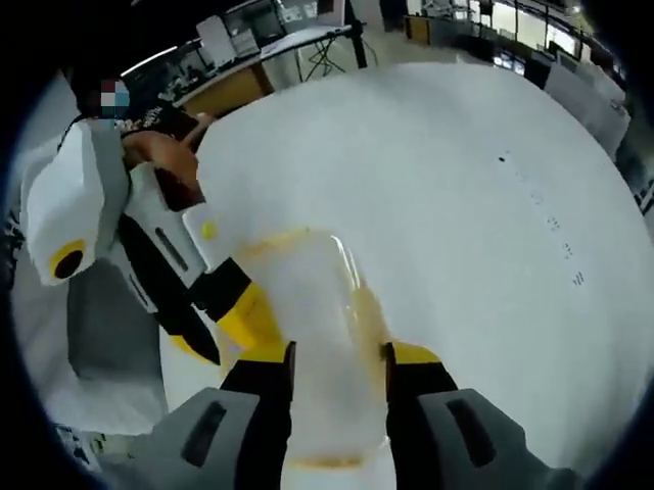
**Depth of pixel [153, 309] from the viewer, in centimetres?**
About 10.5cm

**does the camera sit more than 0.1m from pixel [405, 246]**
Yes

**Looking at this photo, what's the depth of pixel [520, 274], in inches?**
About 6.8in

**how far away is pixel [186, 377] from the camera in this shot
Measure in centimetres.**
About 20.2cm

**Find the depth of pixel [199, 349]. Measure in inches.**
About 4.8in

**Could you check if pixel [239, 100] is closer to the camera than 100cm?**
No

